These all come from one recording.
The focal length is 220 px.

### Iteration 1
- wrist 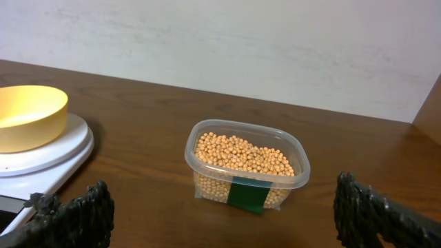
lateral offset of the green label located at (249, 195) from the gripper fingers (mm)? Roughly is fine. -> 37 to the right

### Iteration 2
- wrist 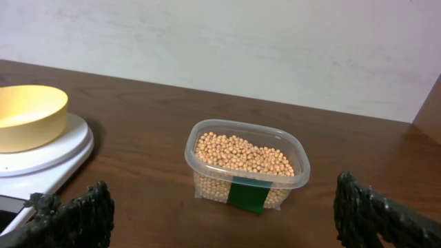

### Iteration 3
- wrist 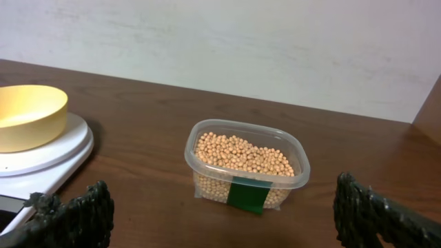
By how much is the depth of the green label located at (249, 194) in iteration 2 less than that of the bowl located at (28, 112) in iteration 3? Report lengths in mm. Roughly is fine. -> 57
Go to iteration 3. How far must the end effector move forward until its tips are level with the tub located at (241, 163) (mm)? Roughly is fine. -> 175
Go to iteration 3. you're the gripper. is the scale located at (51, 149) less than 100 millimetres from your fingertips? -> nope
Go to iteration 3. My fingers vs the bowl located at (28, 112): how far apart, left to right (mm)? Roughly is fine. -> 285 to the left
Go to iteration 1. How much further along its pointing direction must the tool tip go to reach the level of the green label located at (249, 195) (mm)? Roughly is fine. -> 141
